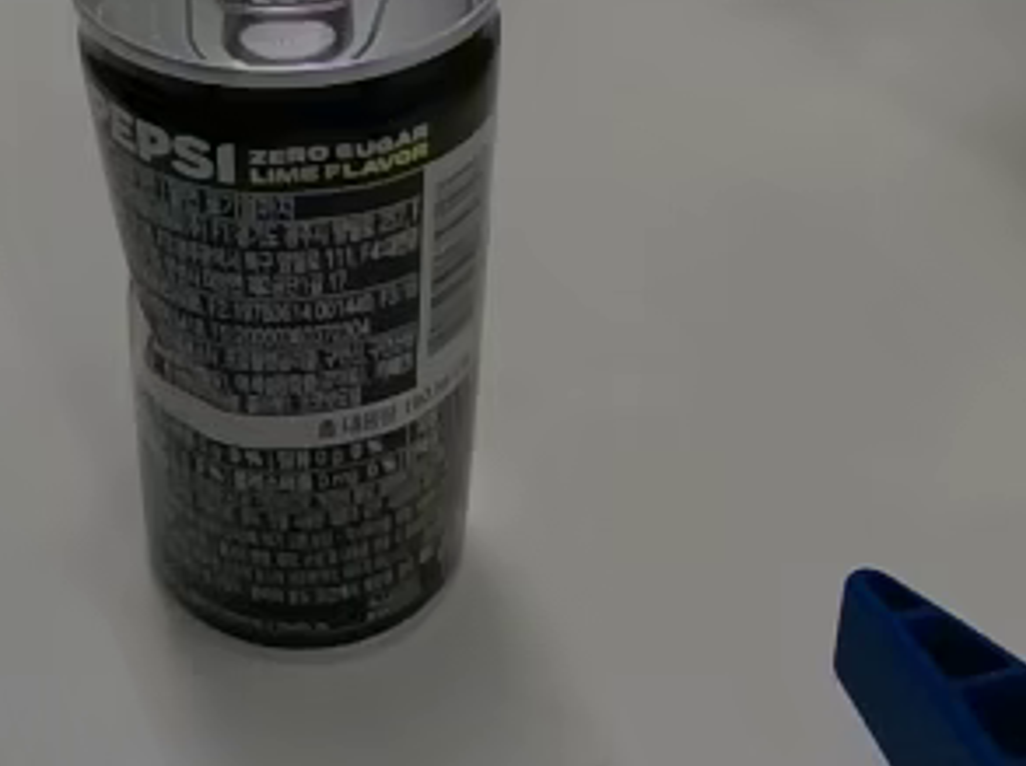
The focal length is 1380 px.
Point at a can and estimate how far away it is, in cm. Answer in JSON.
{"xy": [295, 138], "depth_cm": 15.0}
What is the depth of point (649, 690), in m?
0.202
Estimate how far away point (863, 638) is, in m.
0.139
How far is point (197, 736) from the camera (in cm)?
19.5
